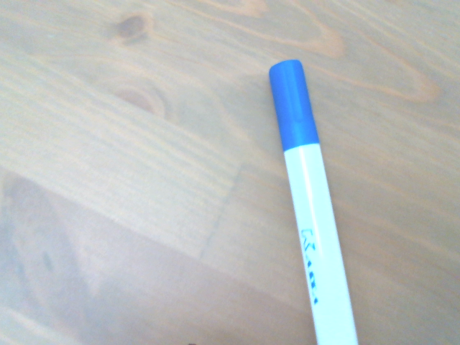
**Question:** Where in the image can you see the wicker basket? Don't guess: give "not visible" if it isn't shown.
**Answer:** not visible

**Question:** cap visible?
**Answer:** Yes.

